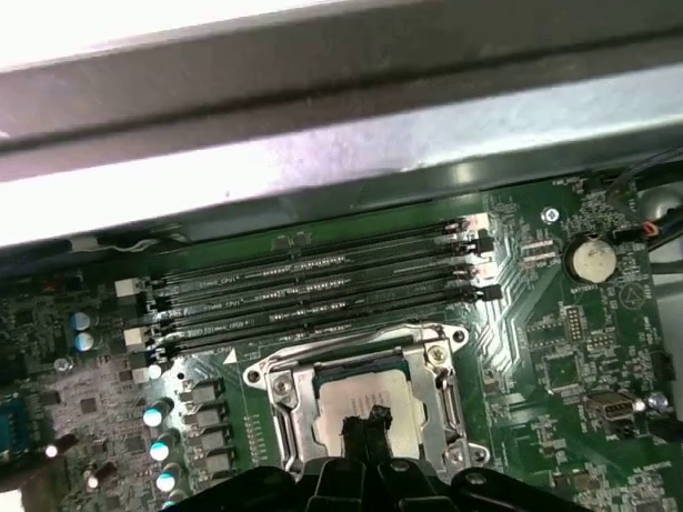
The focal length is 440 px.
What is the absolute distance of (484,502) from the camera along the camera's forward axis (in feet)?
0.31

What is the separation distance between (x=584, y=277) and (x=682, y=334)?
73 millimetres

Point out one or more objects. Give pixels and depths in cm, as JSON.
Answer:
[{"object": "coin battery", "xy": [591, 258], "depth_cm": 19.9}]

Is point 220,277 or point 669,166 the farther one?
point 669,166

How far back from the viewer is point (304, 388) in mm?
192

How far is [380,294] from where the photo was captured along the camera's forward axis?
198mm

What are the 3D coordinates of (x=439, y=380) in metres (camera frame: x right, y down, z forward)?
(0.044, 0.055, 0.195)

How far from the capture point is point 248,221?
0.19 metres

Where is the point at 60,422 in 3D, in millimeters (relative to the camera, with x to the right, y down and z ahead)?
(-127, 75, 194)

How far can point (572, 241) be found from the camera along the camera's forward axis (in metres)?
0.20

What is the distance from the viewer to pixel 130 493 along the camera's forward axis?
195mm

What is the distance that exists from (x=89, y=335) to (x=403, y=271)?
0.14m

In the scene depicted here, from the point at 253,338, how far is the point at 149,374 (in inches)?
1.85

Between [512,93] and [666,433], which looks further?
[666,433]

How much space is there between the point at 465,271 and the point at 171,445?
0.15m

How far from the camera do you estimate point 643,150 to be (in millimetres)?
176

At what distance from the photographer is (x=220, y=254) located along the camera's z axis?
0.645 feet
